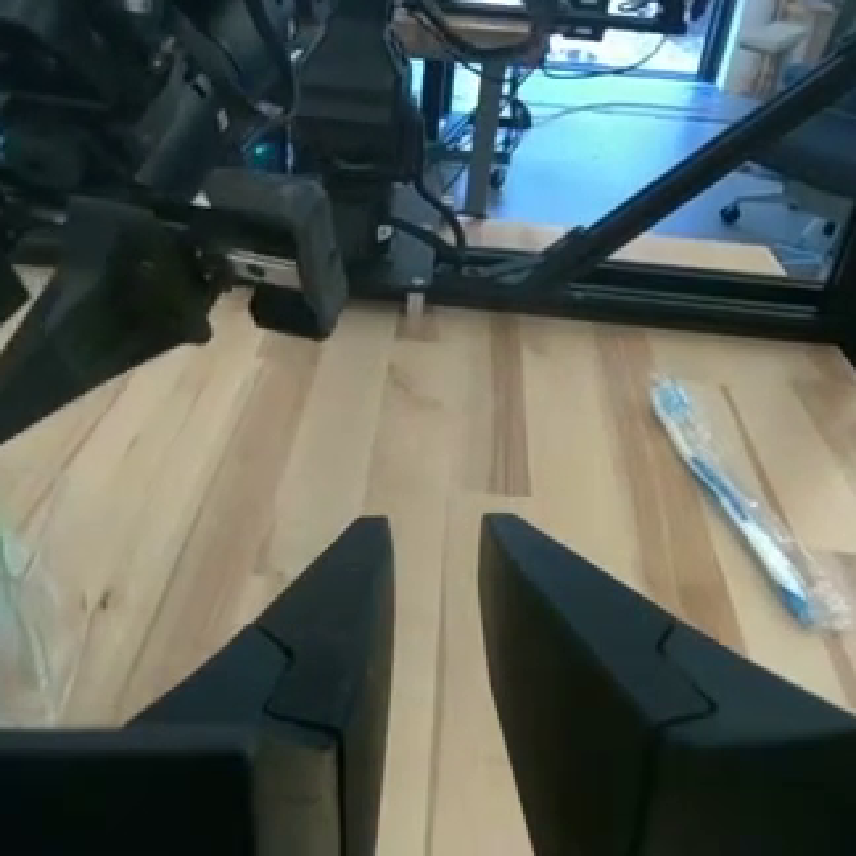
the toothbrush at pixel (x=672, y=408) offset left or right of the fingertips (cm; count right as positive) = 17.4
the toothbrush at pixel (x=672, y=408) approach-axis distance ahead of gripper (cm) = 38.6
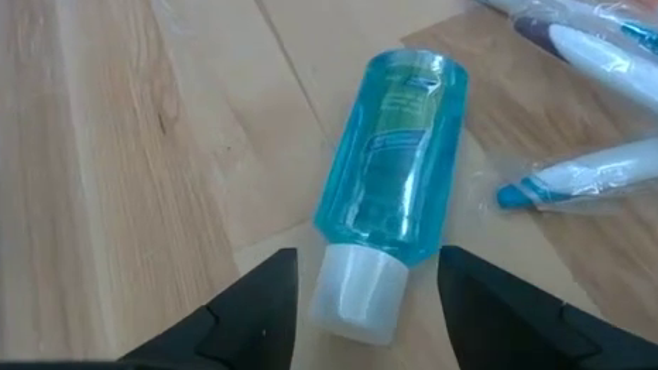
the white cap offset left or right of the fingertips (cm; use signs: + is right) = -0.3
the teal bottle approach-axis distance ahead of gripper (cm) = 1.6
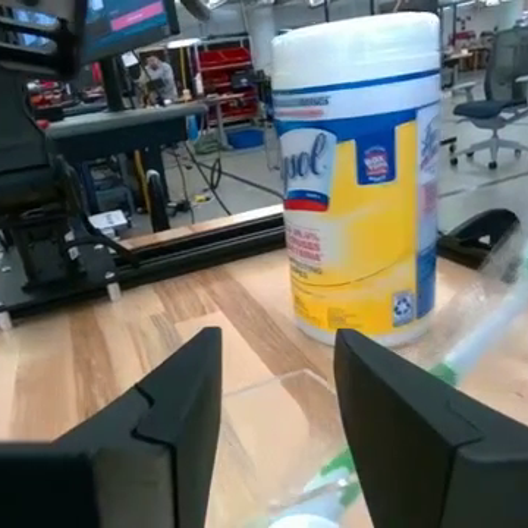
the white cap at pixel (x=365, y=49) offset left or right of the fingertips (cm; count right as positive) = 6.4
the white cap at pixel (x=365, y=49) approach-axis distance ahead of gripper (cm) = 19.8
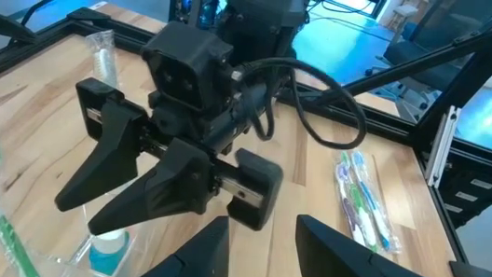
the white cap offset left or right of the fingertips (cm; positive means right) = -10.5
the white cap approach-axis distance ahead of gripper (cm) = 8.9
